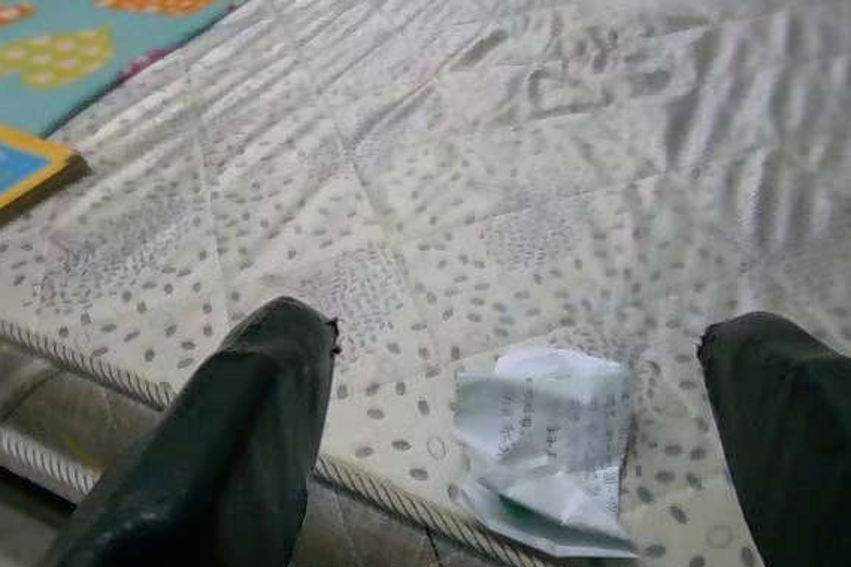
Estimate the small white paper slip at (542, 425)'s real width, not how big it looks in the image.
6.9 centimeters

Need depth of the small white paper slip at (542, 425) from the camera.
25.7 centimeters

